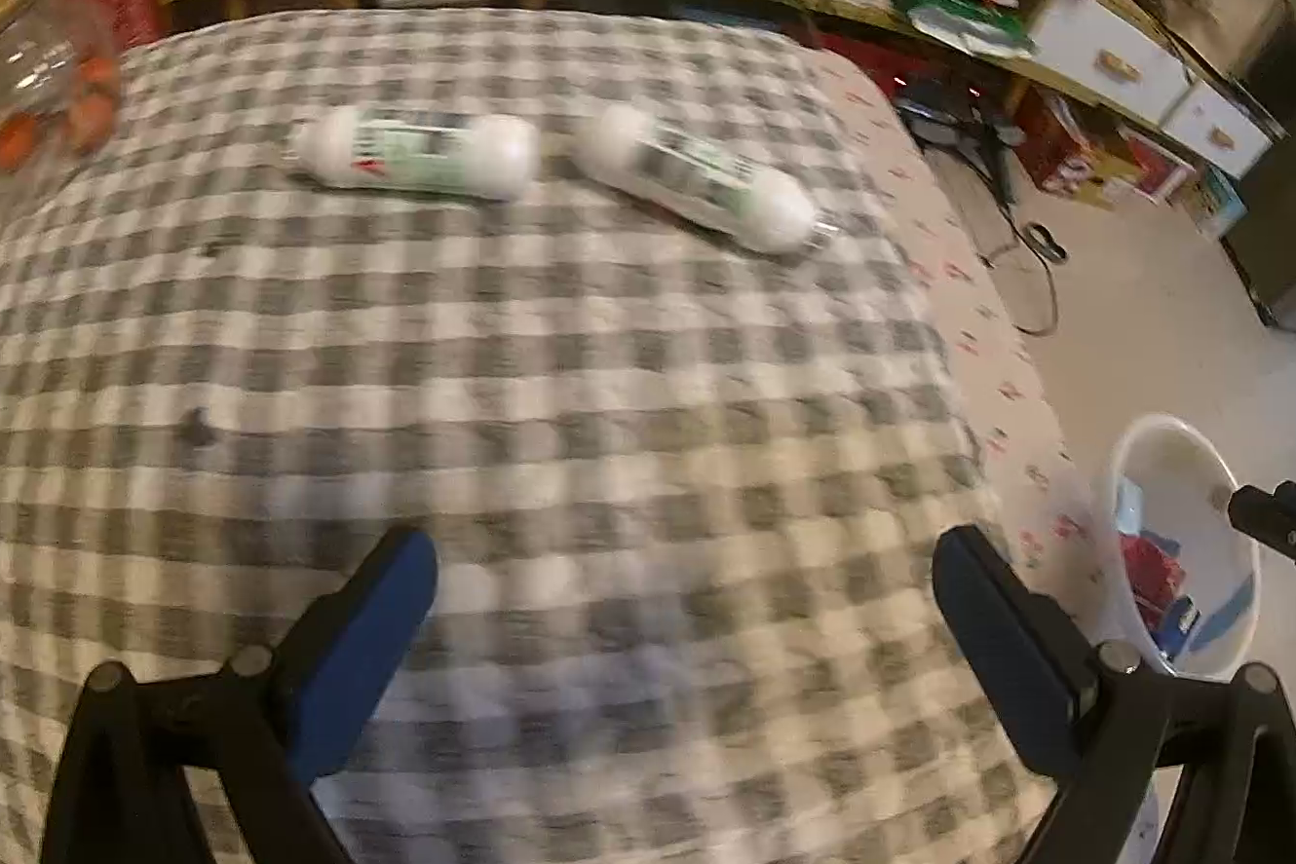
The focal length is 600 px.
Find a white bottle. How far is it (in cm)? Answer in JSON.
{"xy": [628, 150], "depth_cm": 23.9}
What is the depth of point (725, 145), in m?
0.300
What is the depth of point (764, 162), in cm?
30.1
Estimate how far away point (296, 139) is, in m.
0.211
